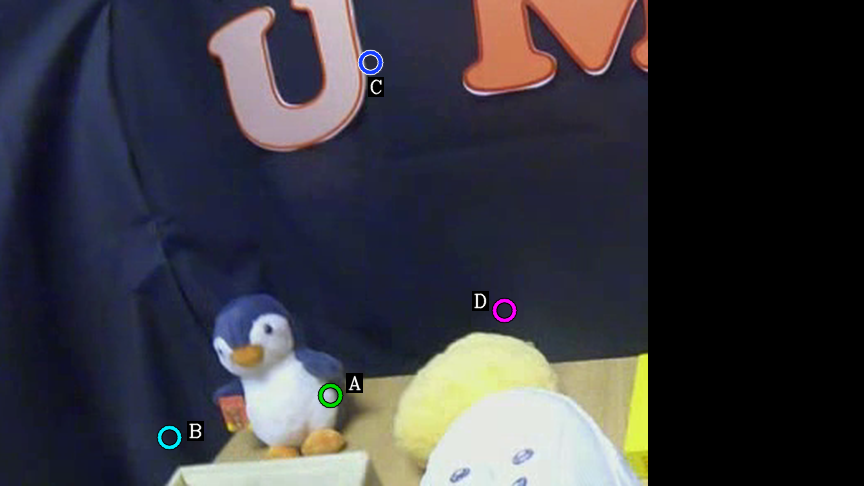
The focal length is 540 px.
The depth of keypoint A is 64.6 cm.
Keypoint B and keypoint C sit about 83.5 cm from each other.
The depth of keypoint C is 74.8 cm.
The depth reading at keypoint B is 102.2 cm.
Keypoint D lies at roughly 75.2 cm from the camera.
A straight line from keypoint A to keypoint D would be 29.8 cm long.
